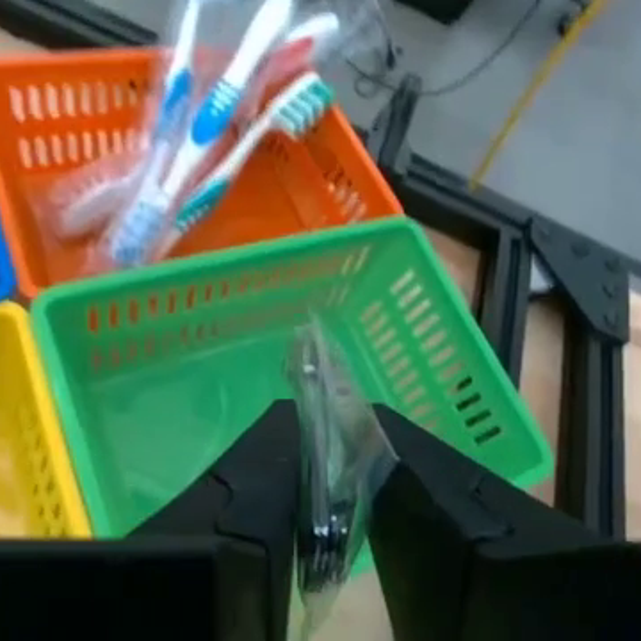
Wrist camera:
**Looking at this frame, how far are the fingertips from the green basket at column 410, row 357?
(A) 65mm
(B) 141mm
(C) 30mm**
(B) 141mm

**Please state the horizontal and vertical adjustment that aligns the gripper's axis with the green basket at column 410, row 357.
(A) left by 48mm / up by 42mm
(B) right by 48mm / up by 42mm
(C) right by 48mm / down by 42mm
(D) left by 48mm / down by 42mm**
(C) right by 48mm / down by 42mm

